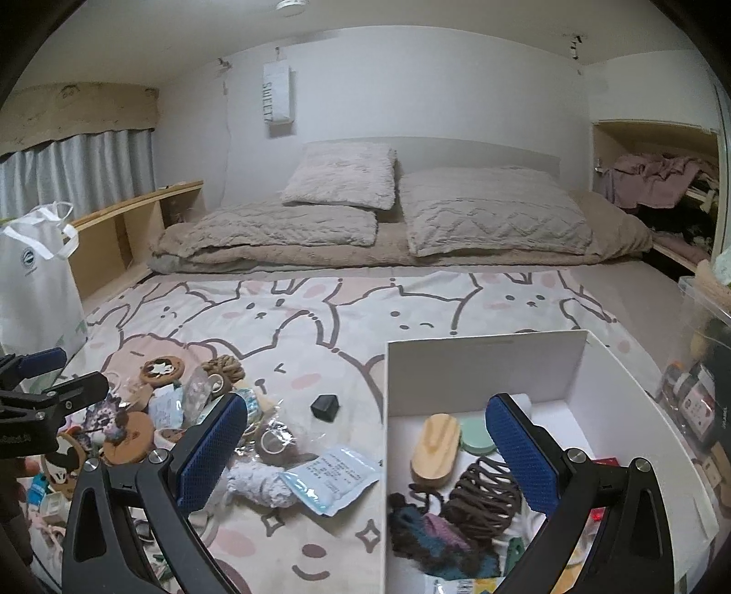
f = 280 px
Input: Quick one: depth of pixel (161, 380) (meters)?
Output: about 0.382 meters
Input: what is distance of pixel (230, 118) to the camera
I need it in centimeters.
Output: about 93.4 centimeters
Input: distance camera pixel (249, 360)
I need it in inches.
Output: about 17.8 inches
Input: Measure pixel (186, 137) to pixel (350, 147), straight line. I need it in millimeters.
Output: about 864 millimeters
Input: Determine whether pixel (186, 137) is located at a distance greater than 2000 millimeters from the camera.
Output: no
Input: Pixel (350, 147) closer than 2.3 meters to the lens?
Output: yes
